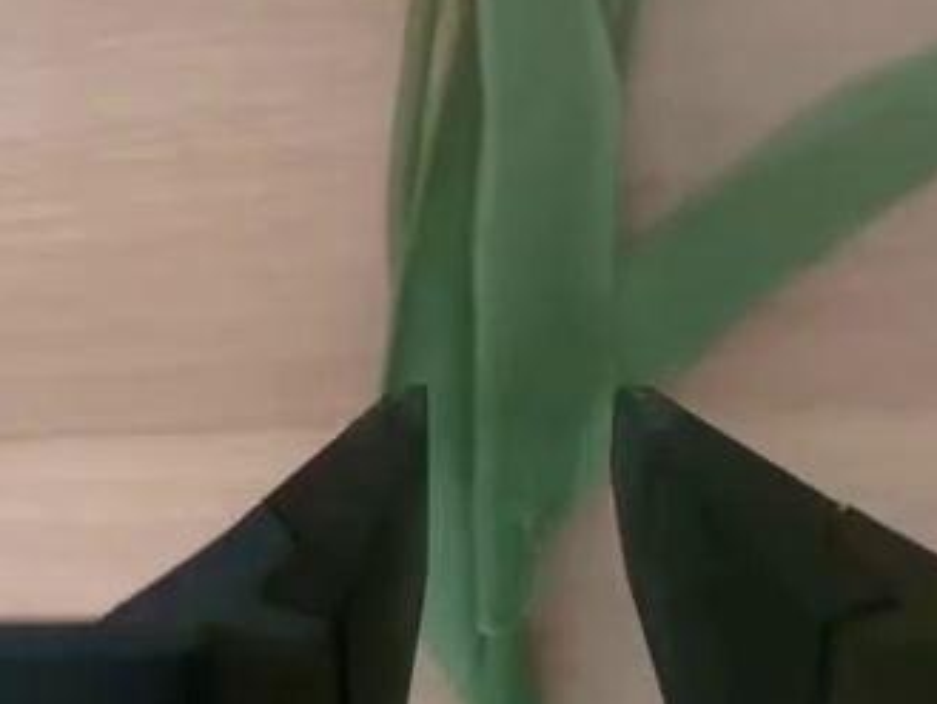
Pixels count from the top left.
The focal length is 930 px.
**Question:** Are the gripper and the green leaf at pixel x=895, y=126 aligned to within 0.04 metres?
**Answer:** no

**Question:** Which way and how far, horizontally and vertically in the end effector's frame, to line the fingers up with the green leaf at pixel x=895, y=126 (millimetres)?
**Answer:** right by 46 millimetres / up by 31 millimetres

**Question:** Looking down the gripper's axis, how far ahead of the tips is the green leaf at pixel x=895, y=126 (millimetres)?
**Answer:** ~20 millimetres

